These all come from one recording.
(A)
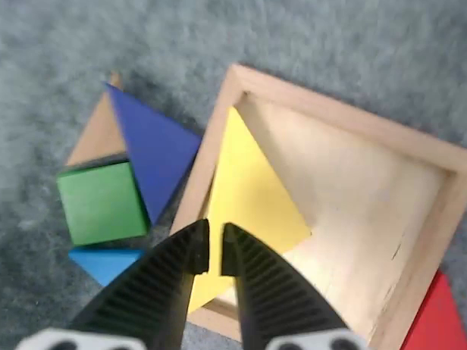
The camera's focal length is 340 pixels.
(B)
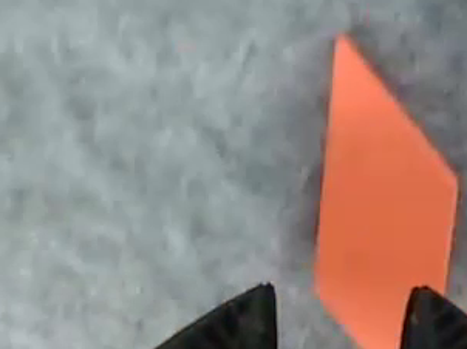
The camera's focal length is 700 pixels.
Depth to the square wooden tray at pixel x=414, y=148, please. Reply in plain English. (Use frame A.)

The depth at the square wooden tray at pixel x=414, y=148 is 15.2 centimetres.

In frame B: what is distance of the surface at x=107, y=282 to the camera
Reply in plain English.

From where the picture was taken, the surface at x=107, y=282 is about 14.3 centimetres away.

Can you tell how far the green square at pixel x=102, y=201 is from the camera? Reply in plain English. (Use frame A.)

The estimated depth of the green square at pixel x=102, y=201 from the camera is 16.4 centimetres.

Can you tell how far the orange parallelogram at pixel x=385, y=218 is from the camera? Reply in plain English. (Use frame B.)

From where the picture was taken, the orange parallelogram at pixel x=385, y=218 is about 13.3 centimetres away.

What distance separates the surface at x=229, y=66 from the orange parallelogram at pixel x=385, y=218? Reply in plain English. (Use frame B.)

The direct distance between the surface at x=229, y=66 and the orange parallelogram at pixel x=385, y=218 works out to 4.2 centimetres.

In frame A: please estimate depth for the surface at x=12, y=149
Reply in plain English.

The surface at x=12, y=149 lies at roughly 17.8 centimetres from the camera.

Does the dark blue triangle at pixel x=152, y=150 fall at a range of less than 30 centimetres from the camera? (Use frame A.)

yes

